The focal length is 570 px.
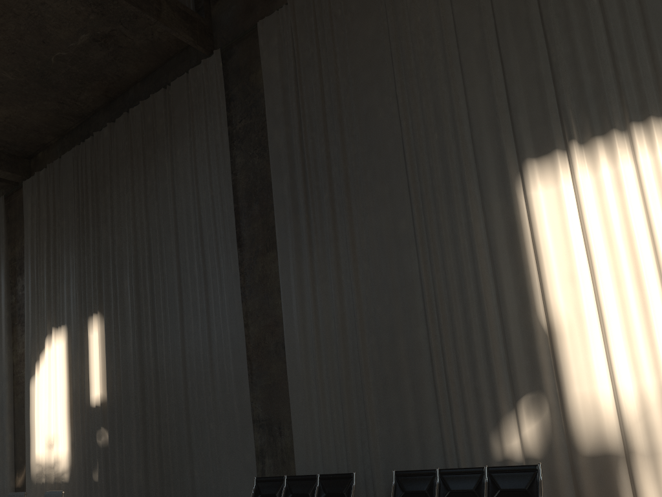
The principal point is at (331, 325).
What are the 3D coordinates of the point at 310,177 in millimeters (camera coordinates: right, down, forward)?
(-329, -2384, 9174)

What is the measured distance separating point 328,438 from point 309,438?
1.14 ft

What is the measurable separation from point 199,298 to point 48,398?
5651 mm

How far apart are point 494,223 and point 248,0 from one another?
6.91m

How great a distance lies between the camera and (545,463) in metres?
6.69

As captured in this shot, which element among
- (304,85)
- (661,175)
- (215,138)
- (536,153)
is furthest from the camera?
(215,138)

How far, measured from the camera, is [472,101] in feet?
24.8

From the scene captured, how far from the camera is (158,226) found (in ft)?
37.6

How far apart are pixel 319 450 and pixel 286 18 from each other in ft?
23.9

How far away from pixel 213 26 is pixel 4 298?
9.22 meters

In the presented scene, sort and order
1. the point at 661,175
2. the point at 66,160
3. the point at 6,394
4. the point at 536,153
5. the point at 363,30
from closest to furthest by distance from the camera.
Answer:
the point at 661,175, the point at 536,153, the point at 363,30, the point at 66,160, the point at 6,394

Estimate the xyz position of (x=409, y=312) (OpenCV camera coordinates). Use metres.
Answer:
(1.09, -0.17, 7.91)

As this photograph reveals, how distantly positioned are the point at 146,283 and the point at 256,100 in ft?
13.9

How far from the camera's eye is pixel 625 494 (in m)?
6.19

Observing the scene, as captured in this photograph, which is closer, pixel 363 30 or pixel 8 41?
pixel 363 30

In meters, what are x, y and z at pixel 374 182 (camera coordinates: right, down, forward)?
(0.65, -2.11, 8.42)

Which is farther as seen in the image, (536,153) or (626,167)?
(536,153)

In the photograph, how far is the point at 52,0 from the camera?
1009 centimetres

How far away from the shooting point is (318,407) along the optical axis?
8666 millimetres

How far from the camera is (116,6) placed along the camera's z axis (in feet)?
34.1

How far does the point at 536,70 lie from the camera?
7115 millimetres

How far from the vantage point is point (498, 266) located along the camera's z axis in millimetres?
7168

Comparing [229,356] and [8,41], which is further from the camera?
[8,41]
